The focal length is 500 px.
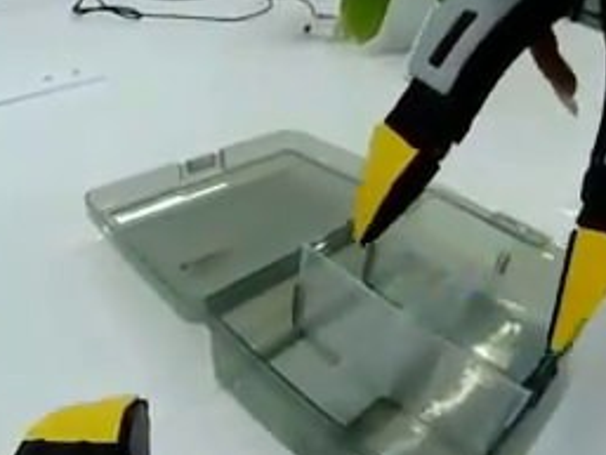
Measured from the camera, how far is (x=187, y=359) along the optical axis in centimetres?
21.9

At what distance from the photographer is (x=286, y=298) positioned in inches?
8.87

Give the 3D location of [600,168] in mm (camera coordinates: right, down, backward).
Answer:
(96, -18, -140)

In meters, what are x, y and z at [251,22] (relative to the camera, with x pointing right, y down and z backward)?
(-0.091, -0.322, -0.744)

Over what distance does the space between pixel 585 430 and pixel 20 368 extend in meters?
0.26

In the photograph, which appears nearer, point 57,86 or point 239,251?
point 239,251

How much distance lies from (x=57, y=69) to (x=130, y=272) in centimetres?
36.1

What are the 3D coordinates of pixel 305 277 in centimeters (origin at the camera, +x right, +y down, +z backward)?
(0.1, 2.2, -22.1)

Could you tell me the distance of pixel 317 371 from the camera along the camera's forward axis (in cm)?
22.0

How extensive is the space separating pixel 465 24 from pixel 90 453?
7.08 inches

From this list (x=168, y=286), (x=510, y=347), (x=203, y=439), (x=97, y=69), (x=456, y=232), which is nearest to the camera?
(x=203, y=439)

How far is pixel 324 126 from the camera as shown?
0.44 m

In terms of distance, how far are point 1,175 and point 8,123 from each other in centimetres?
9.5

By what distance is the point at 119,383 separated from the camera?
203 mm

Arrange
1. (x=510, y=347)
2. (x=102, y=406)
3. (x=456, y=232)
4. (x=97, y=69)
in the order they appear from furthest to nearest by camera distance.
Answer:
(x=97, y=69)
(x=456, y=232)
(x=510, y=347)
(x=102, y=406)

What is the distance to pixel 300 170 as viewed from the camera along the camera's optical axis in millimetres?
322

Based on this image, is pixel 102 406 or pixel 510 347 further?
pixel 510 347

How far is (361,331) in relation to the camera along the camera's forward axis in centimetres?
21.0

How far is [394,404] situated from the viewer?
20.8 centimetres

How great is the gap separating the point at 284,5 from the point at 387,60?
339mm

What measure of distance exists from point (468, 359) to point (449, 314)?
9.2 cm

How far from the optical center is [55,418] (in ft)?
0.32

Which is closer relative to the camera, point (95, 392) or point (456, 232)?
point (95, 392)
